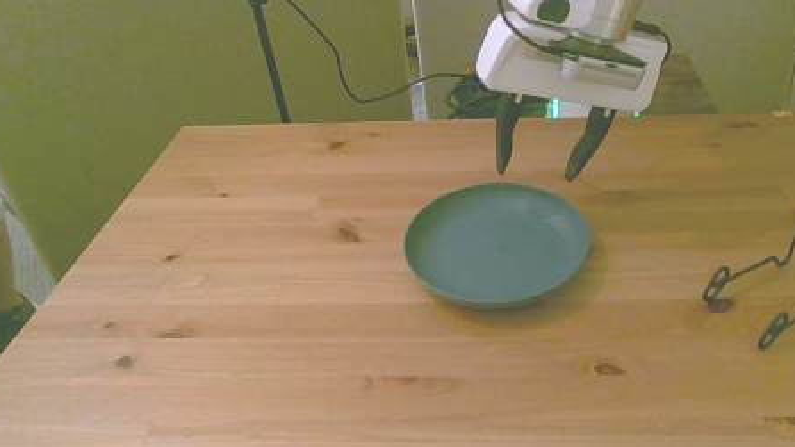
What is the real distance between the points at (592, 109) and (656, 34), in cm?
10.4
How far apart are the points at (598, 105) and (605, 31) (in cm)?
10.4
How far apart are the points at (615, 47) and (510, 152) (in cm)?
15.5
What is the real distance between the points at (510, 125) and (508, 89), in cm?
3.9
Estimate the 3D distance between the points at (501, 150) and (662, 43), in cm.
20.7
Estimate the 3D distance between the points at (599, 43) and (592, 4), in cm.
4.7
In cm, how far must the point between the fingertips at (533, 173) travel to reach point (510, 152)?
5.2
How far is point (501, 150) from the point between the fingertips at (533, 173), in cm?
5.8
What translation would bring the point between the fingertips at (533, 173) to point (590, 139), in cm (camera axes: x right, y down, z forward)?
6.3, -3.8, -1.2
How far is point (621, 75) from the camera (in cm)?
74.0
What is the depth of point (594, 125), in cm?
76.9
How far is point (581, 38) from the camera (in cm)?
69.3
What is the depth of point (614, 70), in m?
0.736
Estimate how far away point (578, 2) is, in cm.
66.2
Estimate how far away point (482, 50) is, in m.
0.707
